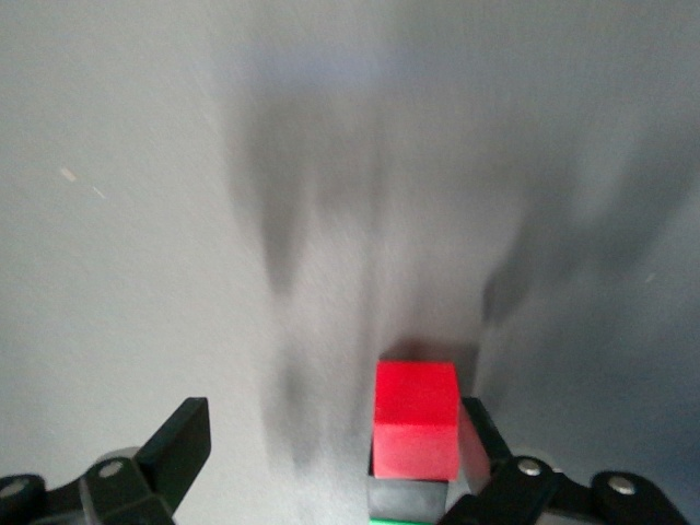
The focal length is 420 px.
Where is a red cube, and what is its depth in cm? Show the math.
Position in the image: (417, 394)
Endpoints: (416, 362), (416, 478)
Size in pixels = 478 - 362 = 116 px
Physical size ≈ 4.4 cm
Distance from the camera = focal length · physical size / size in pixels = 420 · 4.4 / 116 = 15.9 cm
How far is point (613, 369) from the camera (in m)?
0.179
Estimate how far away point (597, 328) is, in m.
0.171
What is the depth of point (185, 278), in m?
0.182
